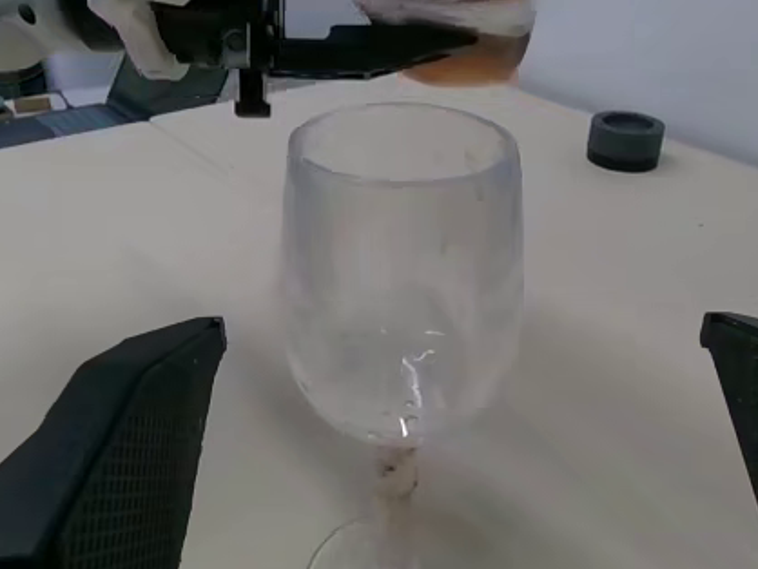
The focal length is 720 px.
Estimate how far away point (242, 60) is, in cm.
22.3
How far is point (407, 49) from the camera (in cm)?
21.7
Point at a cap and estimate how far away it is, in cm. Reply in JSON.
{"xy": [626, 140], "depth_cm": 56.4}
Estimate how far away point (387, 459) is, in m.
0.226
